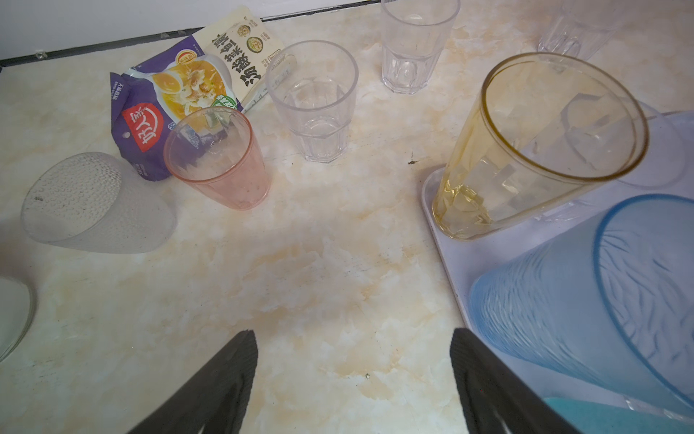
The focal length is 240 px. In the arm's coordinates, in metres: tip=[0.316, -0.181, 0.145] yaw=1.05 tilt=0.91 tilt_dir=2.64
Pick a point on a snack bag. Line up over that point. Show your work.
Snack bag: pixel (189, 79)
Where the gripper would land: (353, 337)
Gap right in the picture ≈ -0.215 m
Gap up in the picture ≈ 0.291 m
Picture right, in the arm's axes = (cos(yaw), sin(yaw)) = (cos(1.05), sin(1.05)) = (0.498, 0.867)
Picture up, in the arm's axes = (-sin(yaw), cos(yaw)) = (-0.867, 0.498)
Move = gap right × picture right + gap up × picture up = -0.215 × (0.498, 0.867) + 0.291 × (-0.867, 0.498) = (-0.359, -0.041) m
Target = tip + move = (0.316, -0.181) + (-0.359, -0.041) = (-0.043, -0.222) m
Distance to move = √((-0.359)² + (-0.041)²) = 0.361 m
Lined up to begin with (within 0.02 m)? 0.361 ≥ 0.02, so no
